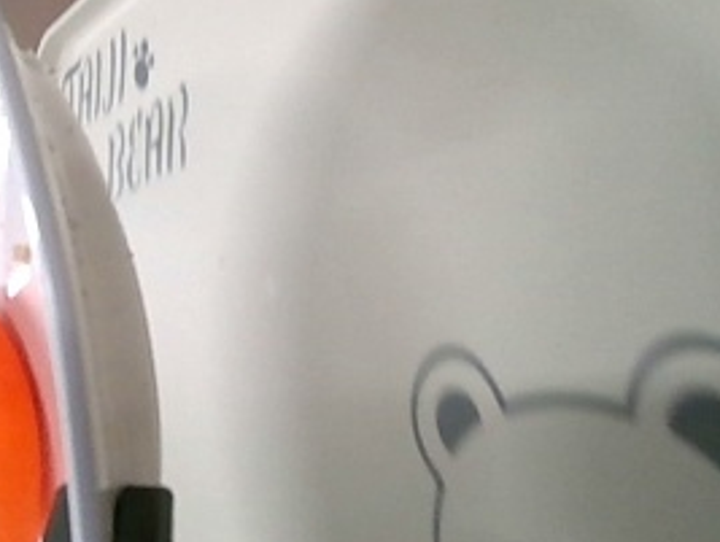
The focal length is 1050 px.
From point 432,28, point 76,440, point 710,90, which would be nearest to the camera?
point 76,440

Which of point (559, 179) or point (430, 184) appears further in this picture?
point (430, 184)

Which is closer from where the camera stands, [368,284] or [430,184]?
[430,184]

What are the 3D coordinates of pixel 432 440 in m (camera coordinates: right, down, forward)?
(0.017, 0.041, 0.266)

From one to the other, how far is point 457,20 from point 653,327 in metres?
0.084

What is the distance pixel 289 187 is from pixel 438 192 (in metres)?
0.066

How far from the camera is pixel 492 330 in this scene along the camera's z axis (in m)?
0.246

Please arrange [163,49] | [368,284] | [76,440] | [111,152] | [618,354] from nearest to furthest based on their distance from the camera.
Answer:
[76,440], [618,354], [368,284], [163,49], [111,152]

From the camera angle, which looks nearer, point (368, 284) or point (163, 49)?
point (368, 284)

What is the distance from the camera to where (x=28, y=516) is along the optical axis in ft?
0.650

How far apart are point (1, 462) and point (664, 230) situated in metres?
0.132

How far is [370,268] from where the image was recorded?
0.921 feet

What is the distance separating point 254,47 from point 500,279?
120 mm

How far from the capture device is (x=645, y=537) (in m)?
0.215

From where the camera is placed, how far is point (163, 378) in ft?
1.287

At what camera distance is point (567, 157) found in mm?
222

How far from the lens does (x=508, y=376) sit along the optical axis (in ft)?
0.797

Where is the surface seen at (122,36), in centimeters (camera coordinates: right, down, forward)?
(-9.4, -9.4, 40.2)

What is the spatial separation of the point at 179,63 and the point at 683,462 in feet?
0.734

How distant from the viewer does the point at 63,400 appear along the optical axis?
13.2cm

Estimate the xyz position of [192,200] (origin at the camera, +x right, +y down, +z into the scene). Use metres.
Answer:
(-0.059, -0.025, 0.362)

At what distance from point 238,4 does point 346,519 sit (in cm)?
15.7

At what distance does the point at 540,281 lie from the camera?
9.14 inches
